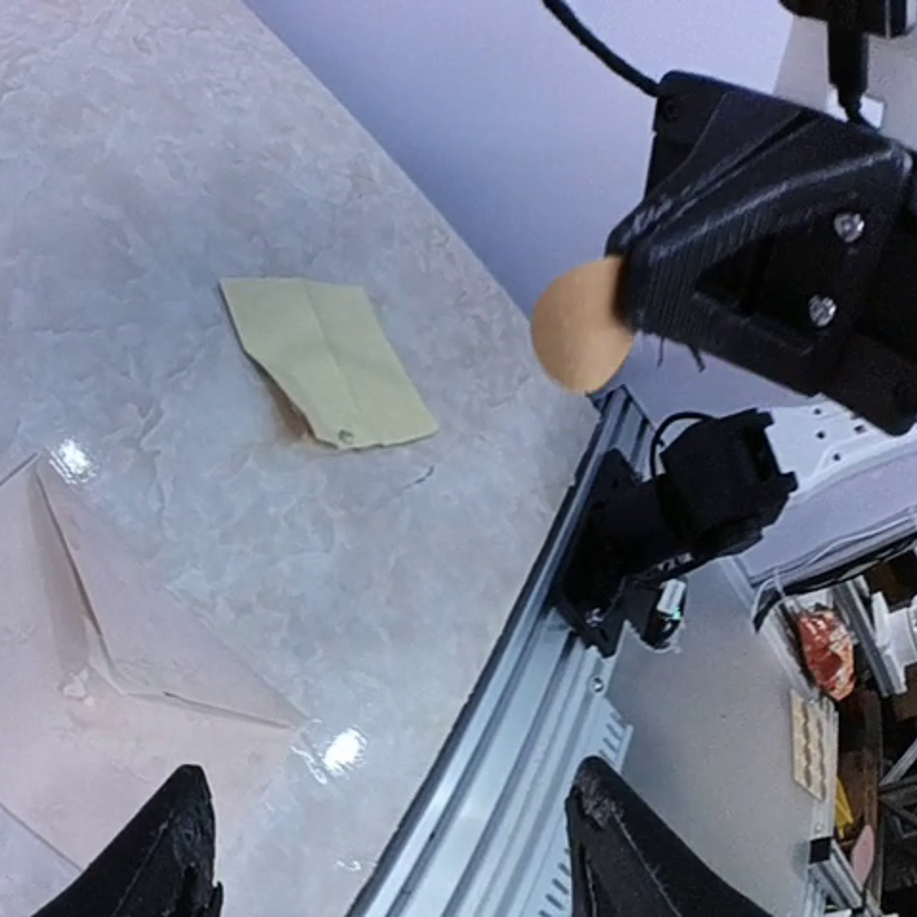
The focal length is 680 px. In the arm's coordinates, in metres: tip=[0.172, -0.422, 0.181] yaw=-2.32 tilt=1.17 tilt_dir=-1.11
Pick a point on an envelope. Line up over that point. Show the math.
Envelope: pixel (329, 363)
Spot straight below the gripper: (89, 810)
Error right in the picture ≈ 0.095 m
Error up in the picture ≈ 0.251 m
Picture right, in the arm's axes = (cos(yaw), sin(yaw)) = (cos(-2.32), sin(-2.32)) = (-0.681, -0.732)
Picture up, in the arm's axes = (-sin(yaw), cos(yaw)) = (0.732, -0.681)
Move = error right × picture right + error up × picture up = 0.095 × (-0.681, -0.732) + 0.251 × (0.732, -0.681) = (0.119, -0.240) m
New position = tip + move = (0.172, -0.422) + (0.119, -0.240) = (0.291, -0.662) m
Length of the move = √(0.119² + (-0.240)²) = 0.268 m
Lined up before the move (within 0.02 m)? 0.268 ≥ 0.02, so no
